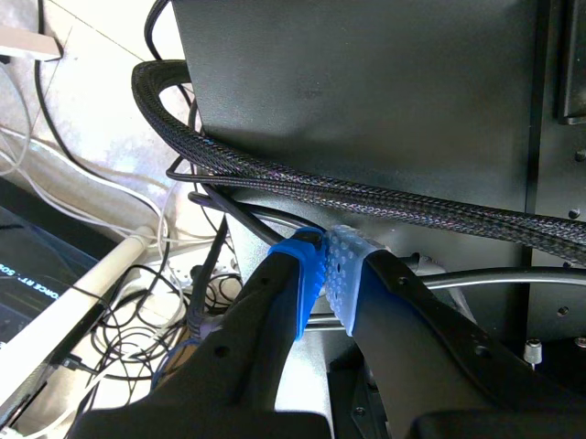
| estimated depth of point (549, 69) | 0.148 m. |
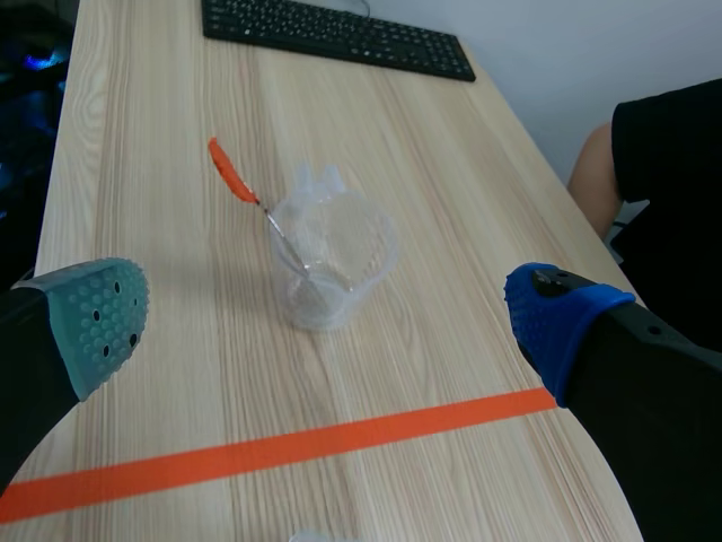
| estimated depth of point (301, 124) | 0.516 m. |
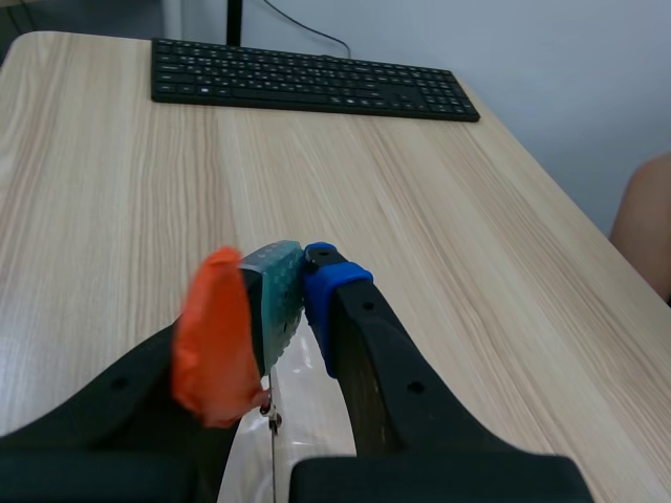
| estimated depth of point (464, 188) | 0.451 m. |
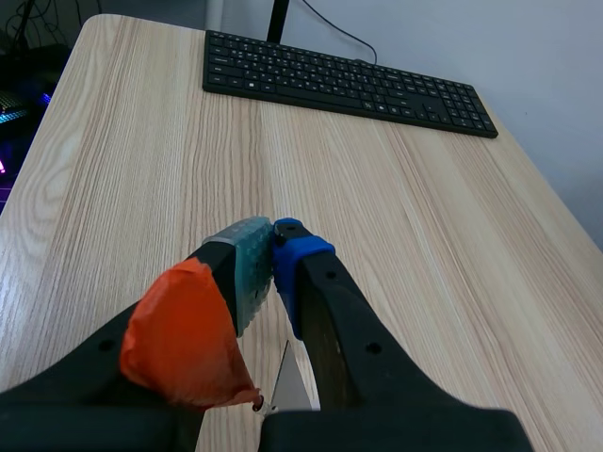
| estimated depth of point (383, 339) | 0.069 m. |
